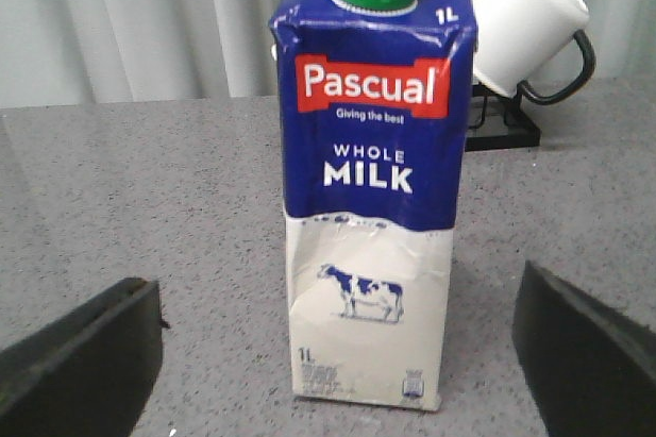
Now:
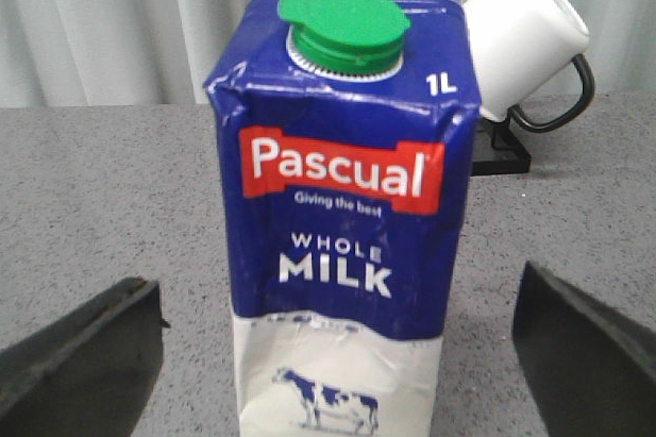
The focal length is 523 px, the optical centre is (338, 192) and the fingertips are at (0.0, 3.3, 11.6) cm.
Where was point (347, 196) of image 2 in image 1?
[376, 109]
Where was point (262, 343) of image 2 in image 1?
[310, 241]
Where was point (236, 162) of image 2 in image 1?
[293, 83]
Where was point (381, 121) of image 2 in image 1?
[402, 44]
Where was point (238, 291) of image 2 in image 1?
[291, 196]
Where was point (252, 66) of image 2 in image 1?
[304, 7]
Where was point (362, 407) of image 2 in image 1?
[390, 295]
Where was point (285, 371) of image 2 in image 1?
[327, 267]
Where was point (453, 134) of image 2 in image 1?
[456, 51]
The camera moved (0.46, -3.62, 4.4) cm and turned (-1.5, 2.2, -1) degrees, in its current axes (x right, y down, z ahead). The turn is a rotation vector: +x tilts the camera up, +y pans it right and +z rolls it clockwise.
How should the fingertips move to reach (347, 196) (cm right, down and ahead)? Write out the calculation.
In image 1: (376, 109)
Lens distortion: small
Corrected for the turn = (376, 109) rotated by (1.5, -2.2, 1) degrees = (358, 96)
Disparity in y = 96 - 196 = -100 px
Pixels from centre = 96 - 192 = -96 px
Depth = (focal length × move down - pixels from centre × move ahead) / disparity = (523 × (-3.62) - (-96) × 4.4) / (-100) = (-1893.26 - (-422.4)) / (-100) = -1470.86 / (-100) = 14.7 cm
Right of the camera = (x - centre x) × depth / focal length = (347 - 338) × 14.7 / 523 = 0.3 cm
Down from the camera = (y - centre y) × depth / focal length = (196 - 192) × 14.7 / 523 = 0.1 cm
Offset = (right, down, depth) - fingertips = (0.3, 0.1, 14.7) - (0.0, 3.3, 11.6) = (0.3, -3.2, 3.1) cm
Would closing now pinch that exact spot? no
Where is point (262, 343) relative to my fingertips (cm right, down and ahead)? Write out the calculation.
In image 1: (310, 241)
Lens distortion: small
Corrected for the turn = (310, 241) rotated by (1.5, -2.2, 1) degrees = (289, 227)
Disparity in y = 227 - 343 = -116 px
Pixels from centre = 227 - 192 = 35 px
Depth = (focal length × move down - pixels from centre × move ahead) / disparity = (523 × (-3.62) - 35 × 4.4) / (-116) = (-1893.26 - 154) / (-116) = -2047.26 / (-116) = 17.6 cm
Right of the camera = (x - centre x) × depth / focal length = (262 - 338) × 17.6 / 523 = -2.6 cm
Down from the camera = (y - centre y) × depth / focal length = (343 - 192) × 17.6 / 523 = 5.1 cm
Offset = (right, down, depth) - fingertips = (-2.6, 5.1, 17.6) - (0.0, 3.3, 11.6) = (-2.6, 1.8, 6.0) cm
Would closing now pinch that exact spot? no
